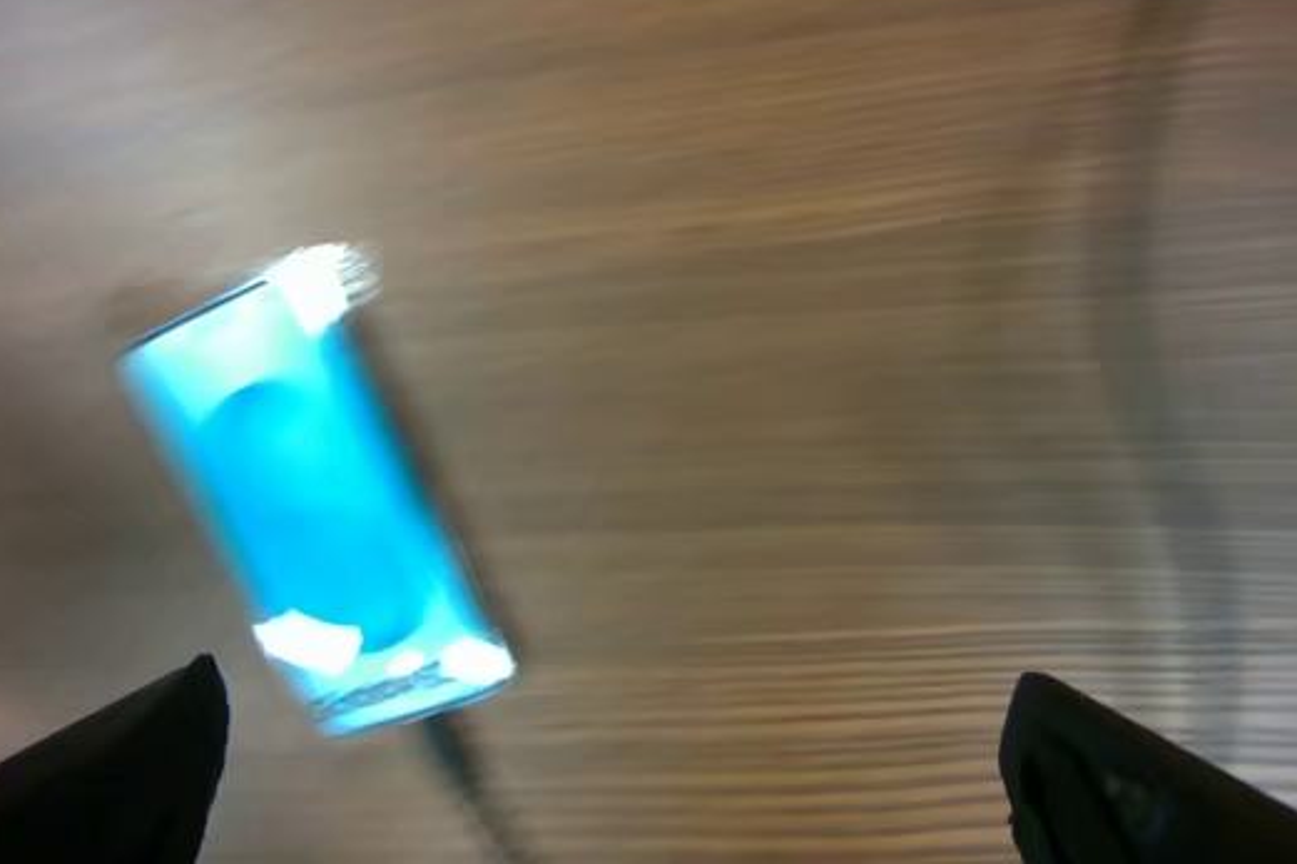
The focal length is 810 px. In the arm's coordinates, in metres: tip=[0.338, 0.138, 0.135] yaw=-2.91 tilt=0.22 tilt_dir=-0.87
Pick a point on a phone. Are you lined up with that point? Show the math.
Phone: pixel (255, 382)
Where the gripper would land: (668, 417)
Error right in the picture: about -0.122 m
Error up in the picture: about 0.008 m
Picture right, in the arm's axes = (cos(yaw), sin(yaw)) = (cos(-2.91), sin(-2.91)) = (-0.973, -0.230)
Picture up, in the arm's axes = (-sin(yaw), cos(yaw)) = (0.230, -0.973)
Move = error right * picture right + error up * picture up = -0.122 * (-0.973, -0.230) + 0.008 * (0.230, -0.973) = (0.121, 0.020) m
Goal = tip + move = (0.338, 0.138) + (0.121, 0.020) = (0.459, 0.158) m
Distance to move = sqrt(0.121^2 + 0.020^2) = 0.123 m
Lined up (within 0.02 m)? 0.123 >= 0.02, so no
